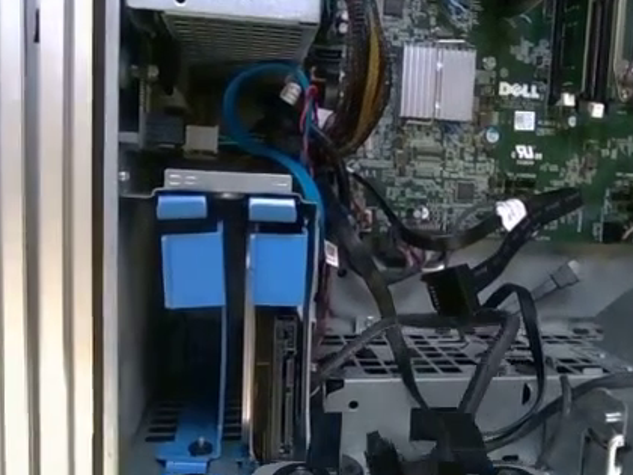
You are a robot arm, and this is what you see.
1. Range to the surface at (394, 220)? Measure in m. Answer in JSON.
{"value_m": 0.355}
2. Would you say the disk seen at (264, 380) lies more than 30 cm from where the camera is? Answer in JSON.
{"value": false}
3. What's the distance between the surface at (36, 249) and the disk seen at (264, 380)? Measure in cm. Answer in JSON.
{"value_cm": 20.2}
